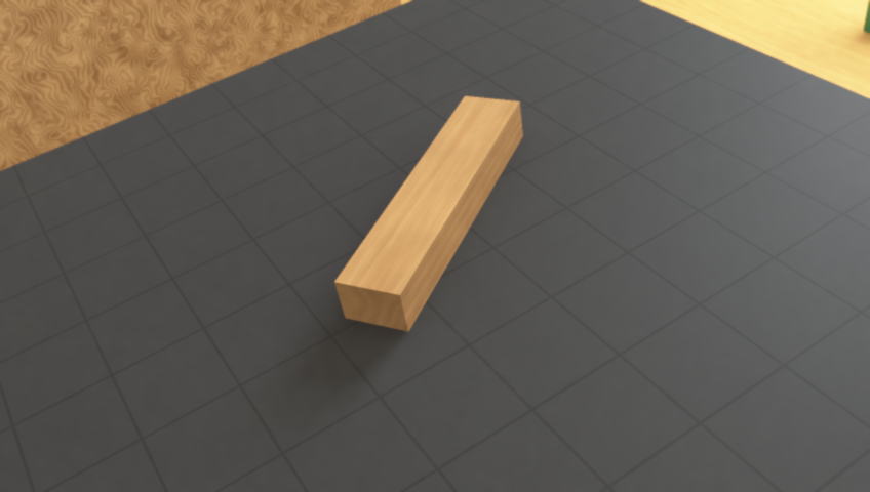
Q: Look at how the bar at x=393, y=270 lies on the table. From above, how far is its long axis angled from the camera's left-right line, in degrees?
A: 67
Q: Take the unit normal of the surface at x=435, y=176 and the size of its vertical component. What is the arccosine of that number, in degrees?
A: 0
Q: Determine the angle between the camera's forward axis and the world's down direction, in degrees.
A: 50
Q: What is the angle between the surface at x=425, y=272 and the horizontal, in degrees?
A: 90
